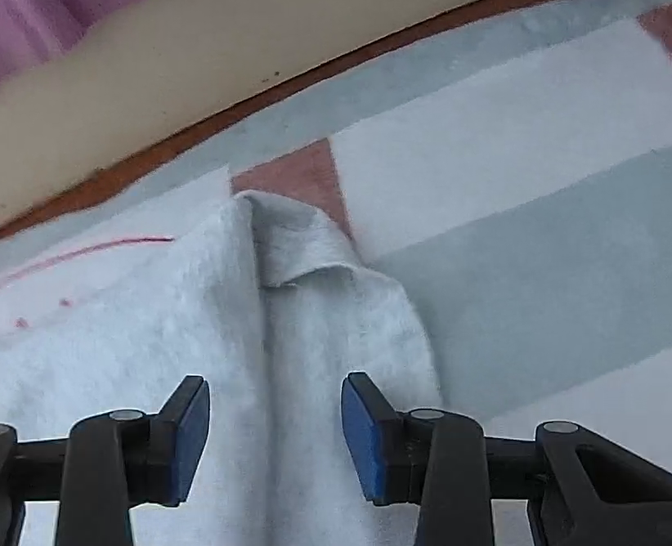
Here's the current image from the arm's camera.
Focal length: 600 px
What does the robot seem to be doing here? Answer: Handling or folding a cloth
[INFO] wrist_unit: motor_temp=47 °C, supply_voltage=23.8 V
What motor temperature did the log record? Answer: The log recorded a motor temperature of 47 °C.
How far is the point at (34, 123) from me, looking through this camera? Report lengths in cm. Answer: 24.7 centimetres
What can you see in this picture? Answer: There is a folded pale grey cloth, a patterned fabric surface under it, a black gripper with blue pads, a beige surface and something purple in the corner.
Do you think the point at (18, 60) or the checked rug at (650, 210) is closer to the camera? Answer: The checked rug at (650, 210)
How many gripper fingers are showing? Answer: Two gripper fingers are showing.
